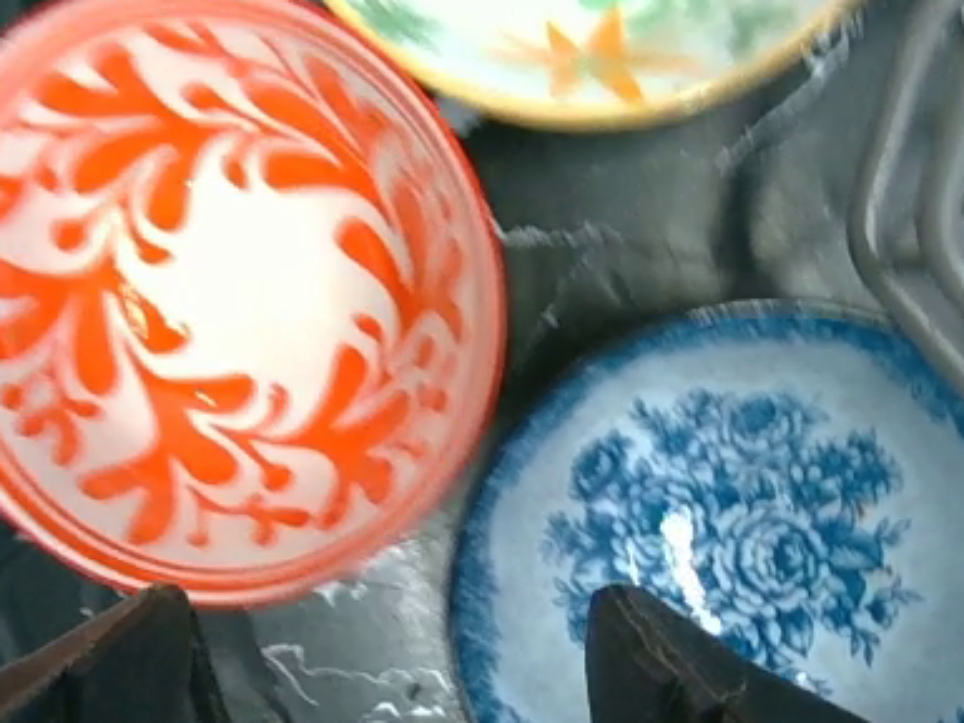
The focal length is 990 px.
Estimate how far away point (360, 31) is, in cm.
17.3
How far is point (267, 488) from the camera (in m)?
0.220
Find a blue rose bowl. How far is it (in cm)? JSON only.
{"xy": [766, 543], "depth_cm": 22.8}
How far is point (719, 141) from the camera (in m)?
0.221
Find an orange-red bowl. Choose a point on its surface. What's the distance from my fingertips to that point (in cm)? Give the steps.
Where the fingertips would meet: pixel (387, 600), depth ≈ 14.9 cm
Orange-red bowl: pixel (202, 279), depth ≈ 22.5 cm
Forward = object depth - fingertip depth = 22.5 - 14.9 = 7.6 cm
Right of the fingertips ≈ -4.6 cm
Down from the fingertips ≈ -6.4 cm
Straight-line distance = √(forward² + right² + down²) = √(7.6² + (-4.6)² + (-6.4)²) = 10.9 cm
